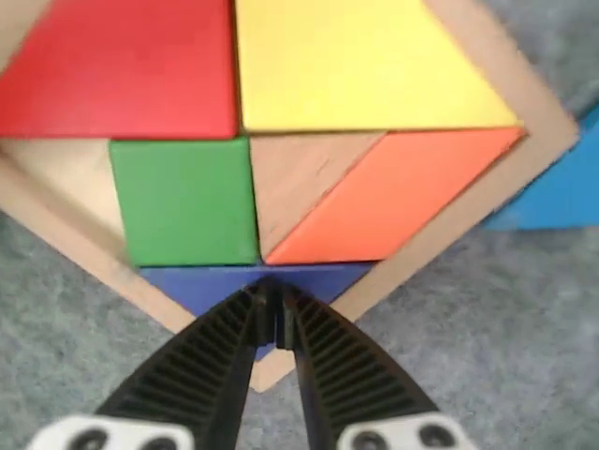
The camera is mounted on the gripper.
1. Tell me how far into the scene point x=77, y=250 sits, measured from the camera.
I'd estimate 118mm.
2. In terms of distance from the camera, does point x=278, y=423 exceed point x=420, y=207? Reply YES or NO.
YES.
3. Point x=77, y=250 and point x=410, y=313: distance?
Somewhere around 102mm.
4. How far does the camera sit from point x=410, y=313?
It's about 139mm away.
